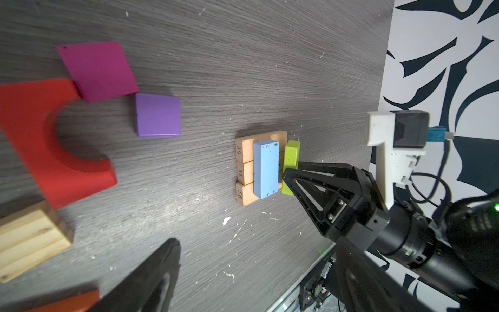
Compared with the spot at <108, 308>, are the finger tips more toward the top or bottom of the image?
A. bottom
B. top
B
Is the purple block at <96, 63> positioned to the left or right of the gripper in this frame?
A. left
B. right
A
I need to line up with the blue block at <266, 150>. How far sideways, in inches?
right: 0.5 inches
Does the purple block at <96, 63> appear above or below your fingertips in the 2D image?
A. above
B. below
A
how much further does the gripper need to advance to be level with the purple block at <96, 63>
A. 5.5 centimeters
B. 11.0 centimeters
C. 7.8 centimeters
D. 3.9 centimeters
A
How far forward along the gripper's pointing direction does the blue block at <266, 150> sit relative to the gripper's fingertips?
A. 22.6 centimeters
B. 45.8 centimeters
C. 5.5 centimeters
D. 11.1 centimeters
D
